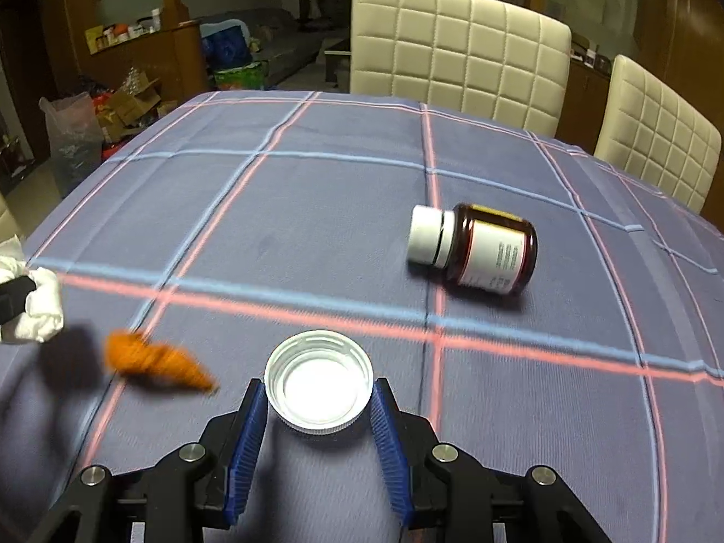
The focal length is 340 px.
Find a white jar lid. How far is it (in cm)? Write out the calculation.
Location: (318, 379)
Edge pixels: (301, 332), (338, 431)
Size in the image = sqrt((338 - 301)^2 + (431 - 332)^2) = 106 px
True size: about 3.9 cm
Depth = focal length * true size / size in the image = 340 * 3.9 / 106 = 12.5 cm
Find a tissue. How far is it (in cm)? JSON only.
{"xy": [47, 310], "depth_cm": 11.3}
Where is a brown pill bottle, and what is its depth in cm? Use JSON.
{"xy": [476, 248], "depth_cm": 14.8}
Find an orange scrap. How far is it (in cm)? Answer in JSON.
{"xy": [158, 368], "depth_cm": 13.0}
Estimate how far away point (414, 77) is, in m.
0.455
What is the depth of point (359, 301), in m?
0.174
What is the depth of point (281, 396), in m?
0.117
